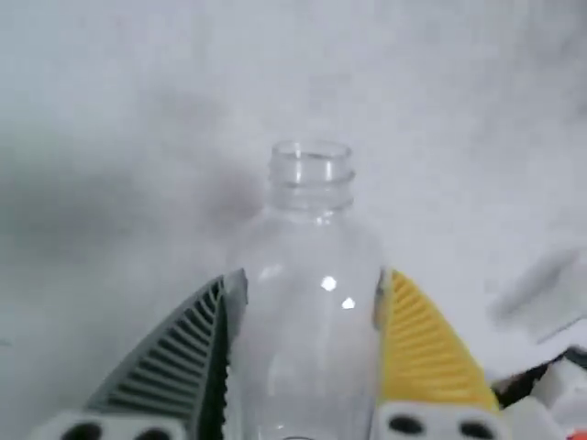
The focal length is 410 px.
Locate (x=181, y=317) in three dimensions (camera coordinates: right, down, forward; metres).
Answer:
(-0.029, 0.025, 0.106)

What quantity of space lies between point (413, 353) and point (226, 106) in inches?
3.40

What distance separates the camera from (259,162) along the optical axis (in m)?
0.137

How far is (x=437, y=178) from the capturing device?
0.508 ft

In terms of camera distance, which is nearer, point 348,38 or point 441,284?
point 348,38

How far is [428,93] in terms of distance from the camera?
137 mm

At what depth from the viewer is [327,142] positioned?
13.8 centimetres

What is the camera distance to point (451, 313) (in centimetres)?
19.5

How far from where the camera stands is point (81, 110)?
0.118m

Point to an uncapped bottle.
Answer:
(312, 169)

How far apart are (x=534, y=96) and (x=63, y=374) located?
0.683 feet

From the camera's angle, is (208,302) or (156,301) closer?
(208,302)

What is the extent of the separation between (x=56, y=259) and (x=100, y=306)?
0.025m

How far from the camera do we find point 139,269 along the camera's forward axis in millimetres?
149

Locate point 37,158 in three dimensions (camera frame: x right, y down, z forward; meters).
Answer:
(-0.076, -0.019, 0.123)

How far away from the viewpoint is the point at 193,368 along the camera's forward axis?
9.0 centimetres

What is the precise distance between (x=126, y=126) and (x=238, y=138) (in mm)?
33

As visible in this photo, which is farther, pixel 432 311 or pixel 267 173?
pixel 267 173
